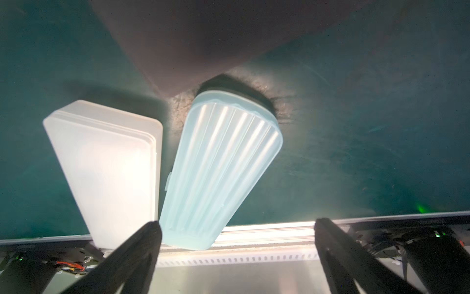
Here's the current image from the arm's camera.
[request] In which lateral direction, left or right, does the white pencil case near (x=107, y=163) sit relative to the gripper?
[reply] left
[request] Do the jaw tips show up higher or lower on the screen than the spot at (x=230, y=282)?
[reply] higher
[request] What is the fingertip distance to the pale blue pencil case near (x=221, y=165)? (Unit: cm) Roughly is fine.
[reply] 6 centimeters
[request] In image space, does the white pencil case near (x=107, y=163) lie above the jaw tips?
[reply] yes
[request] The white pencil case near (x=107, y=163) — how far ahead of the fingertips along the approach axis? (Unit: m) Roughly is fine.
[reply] 0.05 meters
